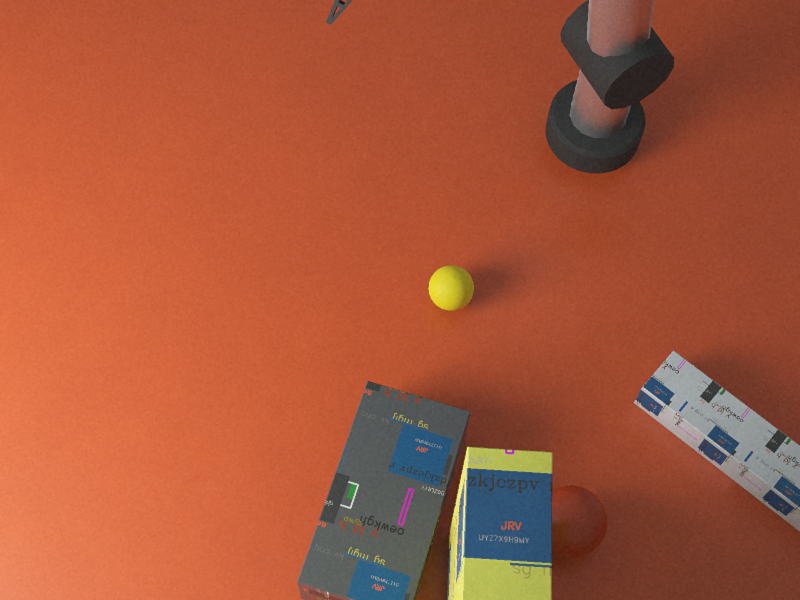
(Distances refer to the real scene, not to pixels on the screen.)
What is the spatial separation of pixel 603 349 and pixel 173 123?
458 mm

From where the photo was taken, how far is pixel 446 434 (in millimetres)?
966

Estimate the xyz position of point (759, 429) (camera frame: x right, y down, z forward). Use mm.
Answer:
(295, 106, 997)

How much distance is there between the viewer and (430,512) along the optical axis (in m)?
0.938

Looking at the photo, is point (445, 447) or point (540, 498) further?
point (445, 447)

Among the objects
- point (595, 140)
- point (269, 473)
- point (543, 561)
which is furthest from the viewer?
point (595, 140)

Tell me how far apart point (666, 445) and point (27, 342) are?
55.8cm

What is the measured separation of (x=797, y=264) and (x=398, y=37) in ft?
1.450

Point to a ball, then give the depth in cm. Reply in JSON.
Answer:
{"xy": [451, 287], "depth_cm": 104.7}

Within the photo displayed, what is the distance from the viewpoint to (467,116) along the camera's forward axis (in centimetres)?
117.0

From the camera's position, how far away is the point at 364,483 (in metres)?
0.947

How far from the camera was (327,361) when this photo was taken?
1.056 m

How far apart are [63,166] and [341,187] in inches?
10.29

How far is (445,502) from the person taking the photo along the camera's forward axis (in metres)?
1.000

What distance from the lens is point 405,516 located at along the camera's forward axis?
0.936 m

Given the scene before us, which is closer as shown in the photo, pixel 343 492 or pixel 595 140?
pixel 343 492

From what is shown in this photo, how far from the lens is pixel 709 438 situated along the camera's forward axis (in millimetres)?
993

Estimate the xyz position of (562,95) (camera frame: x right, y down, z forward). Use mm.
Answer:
(153, -192, 1140)
